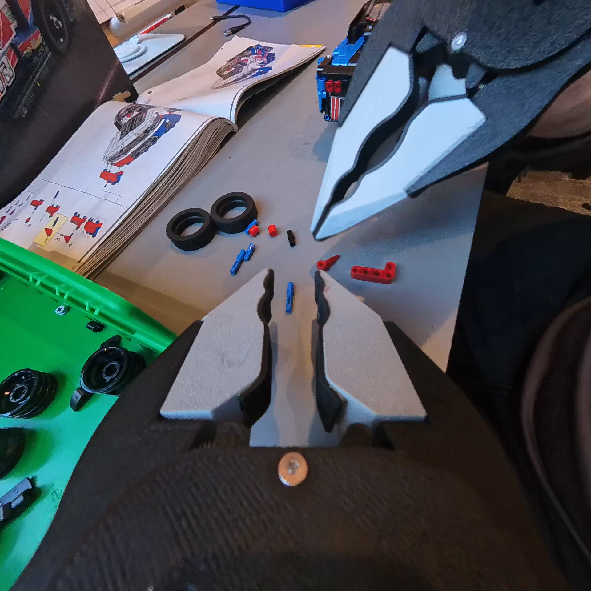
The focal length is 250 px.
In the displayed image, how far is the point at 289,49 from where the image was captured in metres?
0.428

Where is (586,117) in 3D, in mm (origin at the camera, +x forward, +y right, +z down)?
(140, 165, -101)

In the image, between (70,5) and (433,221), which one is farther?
(70,5)

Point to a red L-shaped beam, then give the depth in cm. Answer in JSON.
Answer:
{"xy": [372, 273], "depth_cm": 18.7}

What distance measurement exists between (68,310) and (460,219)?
343 mm

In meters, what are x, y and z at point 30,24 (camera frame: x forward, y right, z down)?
(0.276, -0.295, -0.302)

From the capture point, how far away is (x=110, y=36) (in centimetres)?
38.9

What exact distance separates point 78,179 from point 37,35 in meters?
0.174

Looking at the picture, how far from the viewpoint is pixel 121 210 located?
242 millimetres

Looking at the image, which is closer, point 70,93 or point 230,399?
point 230,399

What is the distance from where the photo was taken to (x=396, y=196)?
133mm

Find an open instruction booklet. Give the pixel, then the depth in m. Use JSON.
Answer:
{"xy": [134, 150], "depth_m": 0.284}

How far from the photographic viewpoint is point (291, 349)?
0.173 metres

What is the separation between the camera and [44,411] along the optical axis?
17.3 cm

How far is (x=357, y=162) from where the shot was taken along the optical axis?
145mm

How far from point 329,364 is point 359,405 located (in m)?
0.015

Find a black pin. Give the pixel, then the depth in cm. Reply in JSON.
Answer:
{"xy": [291, 238], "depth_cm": 21.6}

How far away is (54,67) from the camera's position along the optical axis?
0.993 feet

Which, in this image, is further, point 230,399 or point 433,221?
point 433,221

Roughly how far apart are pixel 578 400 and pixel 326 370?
0.217m
